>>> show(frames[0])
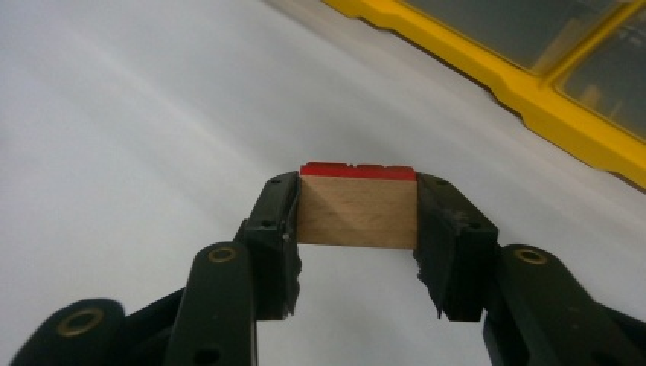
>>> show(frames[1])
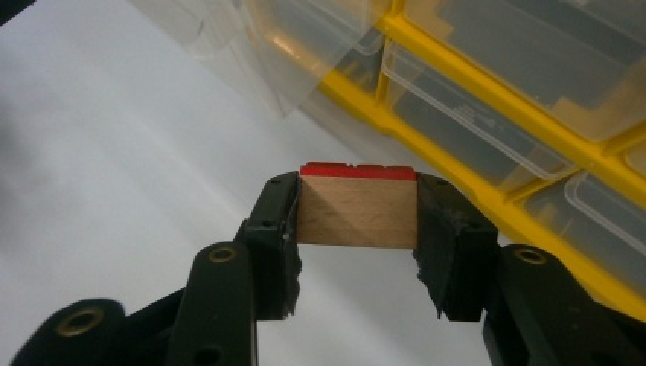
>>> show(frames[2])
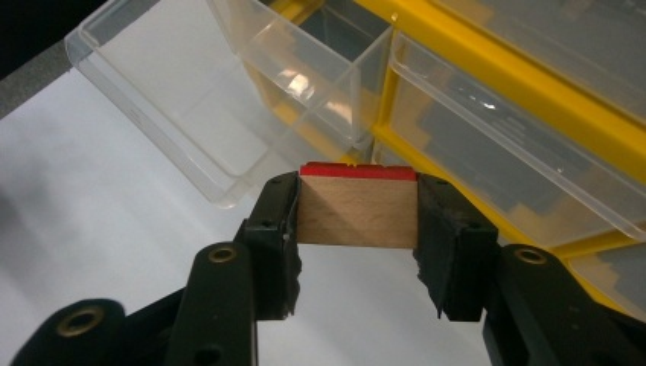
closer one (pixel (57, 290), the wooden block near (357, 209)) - The wooden block near (357, 209)
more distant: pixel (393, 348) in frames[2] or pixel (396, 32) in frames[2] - Pixel (393, 348) in frames[2]
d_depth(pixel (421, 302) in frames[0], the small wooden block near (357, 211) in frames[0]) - 10.7 cm
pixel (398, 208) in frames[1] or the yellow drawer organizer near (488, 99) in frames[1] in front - Pixel (398, 208) in frames[1]
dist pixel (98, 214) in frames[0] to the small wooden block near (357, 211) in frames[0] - 19.9 cm
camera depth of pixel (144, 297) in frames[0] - 19.8 cm
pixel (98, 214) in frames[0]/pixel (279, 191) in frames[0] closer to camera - Pixel (279, 191) in frames[0]
